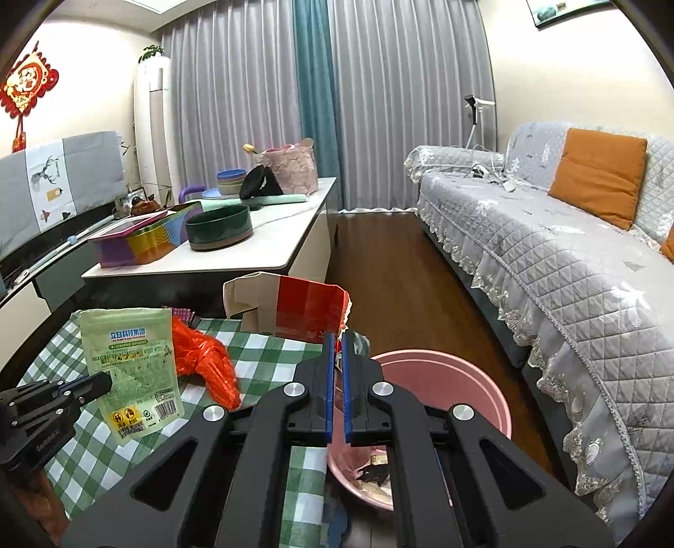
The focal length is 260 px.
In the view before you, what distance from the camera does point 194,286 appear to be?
1.300 ft

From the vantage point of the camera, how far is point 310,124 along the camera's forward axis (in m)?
1.847

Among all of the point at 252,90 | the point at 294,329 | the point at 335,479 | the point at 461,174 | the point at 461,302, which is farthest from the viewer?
the point at 252,90

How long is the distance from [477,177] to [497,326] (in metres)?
1.008

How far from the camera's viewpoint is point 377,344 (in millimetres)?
794

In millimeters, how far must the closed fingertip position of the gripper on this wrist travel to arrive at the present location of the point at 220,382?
200

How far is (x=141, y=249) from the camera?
414 millimetres

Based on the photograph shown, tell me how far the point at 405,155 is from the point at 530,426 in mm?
2095

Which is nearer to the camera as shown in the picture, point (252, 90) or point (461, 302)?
point (461, 302)

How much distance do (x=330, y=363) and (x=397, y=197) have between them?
7.417 ft

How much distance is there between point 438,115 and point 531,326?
6.595 feet

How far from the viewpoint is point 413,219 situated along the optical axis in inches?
78.97

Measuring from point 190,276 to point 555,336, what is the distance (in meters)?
0.701

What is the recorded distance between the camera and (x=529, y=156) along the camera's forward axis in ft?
3.679

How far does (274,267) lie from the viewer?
37.1 cm

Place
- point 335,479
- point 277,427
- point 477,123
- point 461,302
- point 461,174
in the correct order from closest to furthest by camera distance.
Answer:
point 277,427
point 335,479
point 461,302
point 461,174
point 477,123

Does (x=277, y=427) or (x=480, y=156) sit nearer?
(x=277, y=427)

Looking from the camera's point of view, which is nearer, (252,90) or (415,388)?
(415,388)

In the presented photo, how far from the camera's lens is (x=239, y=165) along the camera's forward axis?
81.61 inches

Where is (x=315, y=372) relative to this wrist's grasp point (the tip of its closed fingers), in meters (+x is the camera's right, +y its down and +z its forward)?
(-0.009, -0.001, -0.038)

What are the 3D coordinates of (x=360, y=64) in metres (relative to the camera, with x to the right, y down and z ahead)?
(0.196, -1.758, 1.608)

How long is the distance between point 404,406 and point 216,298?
0.404 m

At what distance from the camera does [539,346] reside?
0.425 metres

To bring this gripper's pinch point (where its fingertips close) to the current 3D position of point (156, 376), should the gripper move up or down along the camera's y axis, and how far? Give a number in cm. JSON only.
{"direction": "down", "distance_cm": 5.8}

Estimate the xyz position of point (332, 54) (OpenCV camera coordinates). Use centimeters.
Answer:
(-3.5, -185.5, 156.4)

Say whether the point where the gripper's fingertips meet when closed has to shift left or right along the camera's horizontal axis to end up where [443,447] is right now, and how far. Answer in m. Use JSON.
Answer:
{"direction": "right", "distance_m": 0.031}

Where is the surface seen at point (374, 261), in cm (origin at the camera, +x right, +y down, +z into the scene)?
(19.5, -7.9, 133.8)
